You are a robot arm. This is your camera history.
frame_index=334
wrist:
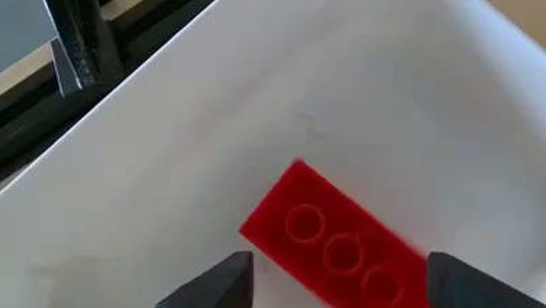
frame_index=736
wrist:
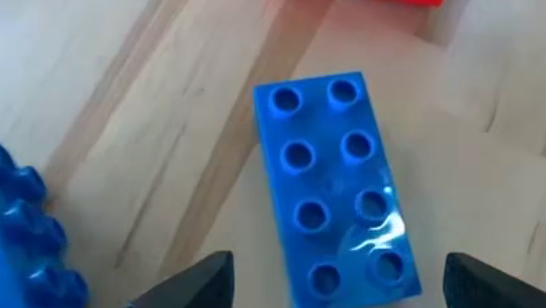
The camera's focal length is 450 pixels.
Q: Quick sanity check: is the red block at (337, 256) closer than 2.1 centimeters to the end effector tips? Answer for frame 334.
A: No.
